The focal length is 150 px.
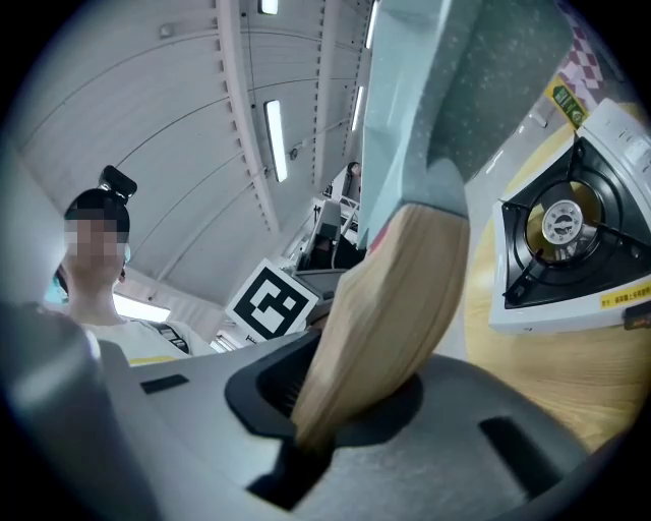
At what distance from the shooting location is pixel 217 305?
8.142ft

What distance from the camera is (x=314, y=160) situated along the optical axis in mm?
3711

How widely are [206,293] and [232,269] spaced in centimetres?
69.4

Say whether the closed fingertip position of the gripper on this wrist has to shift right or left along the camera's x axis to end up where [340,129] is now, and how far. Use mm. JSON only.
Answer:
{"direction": "right", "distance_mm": 406}

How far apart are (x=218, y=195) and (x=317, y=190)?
329.3cm

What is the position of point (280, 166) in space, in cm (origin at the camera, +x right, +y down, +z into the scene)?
(-72.7, -142.5, 212.4)

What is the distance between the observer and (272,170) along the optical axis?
251.8 cm

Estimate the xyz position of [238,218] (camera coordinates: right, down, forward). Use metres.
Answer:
(-1.530, -0.689, 2.398)

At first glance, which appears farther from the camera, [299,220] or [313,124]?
[299,220]

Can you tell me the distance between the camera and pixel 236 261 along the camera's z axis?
2.85 metres

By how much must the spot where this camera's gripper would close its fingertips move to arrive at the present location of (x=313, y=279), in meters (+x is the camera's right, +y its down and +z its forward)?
(-0.006, -0.032, 0.042)

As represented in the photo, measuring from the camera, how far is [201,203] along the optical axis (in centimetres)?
160.7

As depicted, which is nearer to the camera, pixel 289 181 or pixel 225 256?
pixel 225 256

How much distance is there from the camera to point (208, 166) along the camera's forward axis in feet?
4.66

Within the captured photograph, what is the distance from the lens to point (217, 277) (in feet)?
8.18

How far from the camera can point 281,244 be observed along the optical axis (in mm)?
4055

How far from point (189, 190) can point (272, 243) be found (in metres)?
2.36

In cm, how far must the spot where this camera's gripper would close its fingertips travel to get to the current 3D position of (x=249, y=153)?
245.6

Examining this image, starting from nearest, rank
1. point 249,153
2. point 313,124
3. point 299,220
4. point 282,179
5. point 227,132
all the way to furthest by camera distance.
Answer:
point 227,132 → point 249,153 → point 282,179 → point 313,124 → point 299,220

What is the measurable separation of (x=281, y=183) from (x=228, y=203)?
4.371ft

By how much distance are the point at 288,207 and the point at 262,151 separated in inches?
69.27

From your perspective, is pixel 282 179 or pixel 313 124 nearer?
pixel 282 179

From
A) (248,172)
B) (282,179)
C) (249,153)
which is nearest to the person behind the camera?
(249,153)

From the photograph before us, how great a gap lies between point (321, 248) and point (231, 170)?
7.891ft

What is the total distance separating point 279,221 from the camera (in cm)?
361.6

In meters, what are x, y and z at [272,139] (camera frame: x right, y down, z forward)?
(-0.725, -1.560, 1.669)
